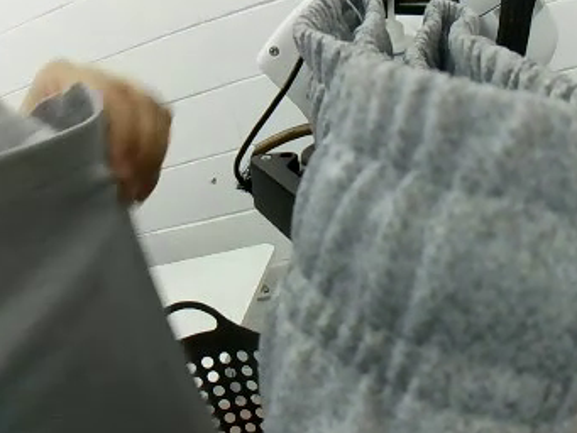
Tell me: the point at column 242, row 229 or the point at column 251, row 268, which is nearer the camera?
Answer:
the point at column 251, row 268
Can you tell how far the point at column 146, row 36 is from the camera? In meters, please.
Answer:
approx. 1.70 m
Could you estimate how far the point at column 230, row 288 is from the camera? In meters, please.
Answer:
approx. 1.29 m
